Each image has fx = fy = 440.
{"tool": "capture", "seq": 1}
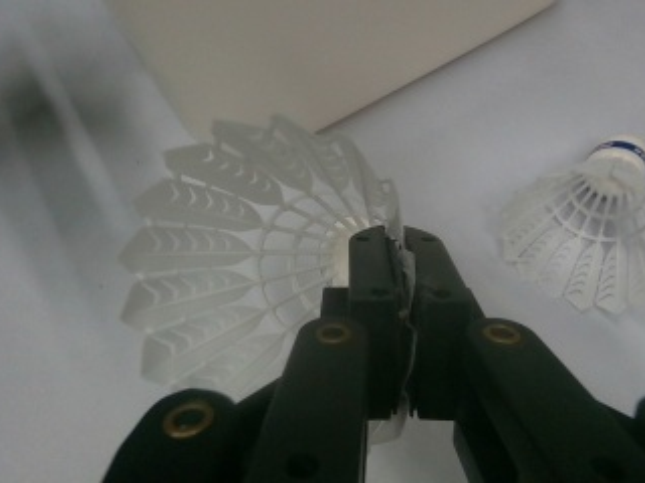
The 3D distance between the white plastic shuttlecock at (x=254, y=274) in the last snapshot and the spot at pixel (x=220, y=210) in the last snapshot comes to 27mm.
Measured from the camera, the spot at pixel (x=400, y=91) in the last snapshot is 236mm away.
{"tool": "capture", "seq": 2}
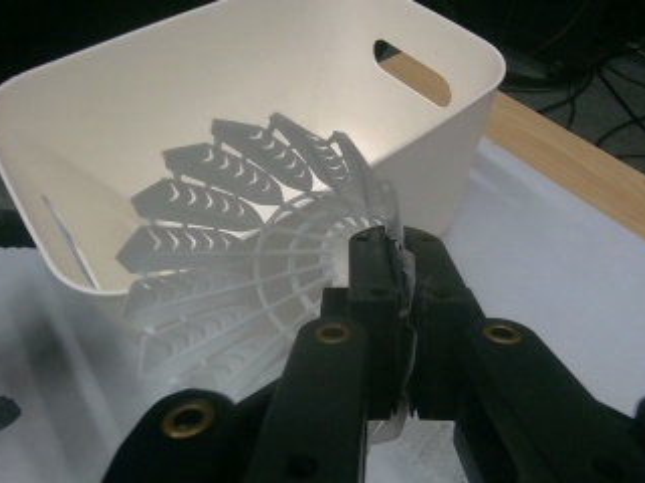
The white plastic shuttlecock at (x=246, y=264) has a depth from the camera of 164mm.
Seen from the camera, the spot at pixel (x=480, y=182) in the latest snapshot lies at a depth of 388mm.
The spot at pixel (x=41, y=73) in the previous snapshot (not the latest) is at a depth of 263mm.
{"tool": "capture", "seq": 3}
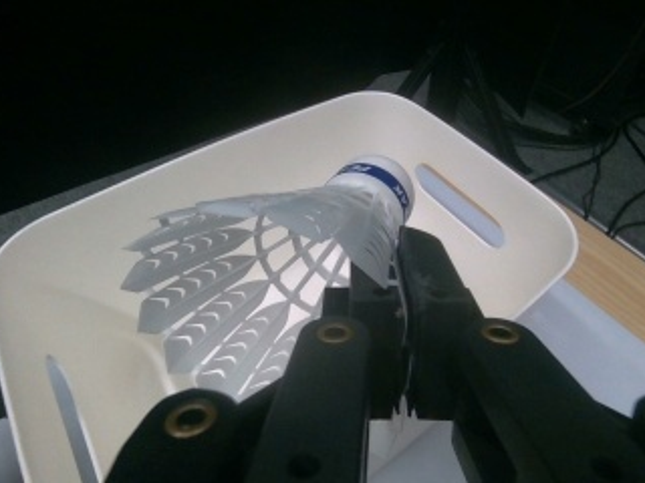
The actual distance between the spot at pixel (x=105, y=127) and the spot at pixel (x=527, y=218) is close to 1184mm.
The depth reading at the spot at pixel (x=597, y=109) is 1314mm.
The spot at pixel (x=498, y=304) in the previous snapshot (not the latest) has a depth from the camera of 316mm.
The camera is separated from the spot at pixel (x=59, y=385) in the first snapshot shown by 184mm.
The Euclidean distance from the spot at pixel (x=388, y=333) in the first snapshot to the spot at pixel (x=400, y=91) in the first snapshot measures 188mm.
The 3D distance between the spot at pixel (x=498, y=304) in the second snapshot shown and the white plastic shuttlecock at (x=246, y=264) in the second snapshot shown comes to 222mm.
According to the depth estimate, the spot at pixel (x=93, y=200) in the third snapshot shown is 242mm from the camera.
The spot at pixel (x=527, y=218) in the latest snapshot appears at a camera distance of 245mm.
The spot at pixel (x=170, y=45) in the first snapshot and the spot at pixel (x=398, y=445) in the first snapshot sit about 162mm from each other.
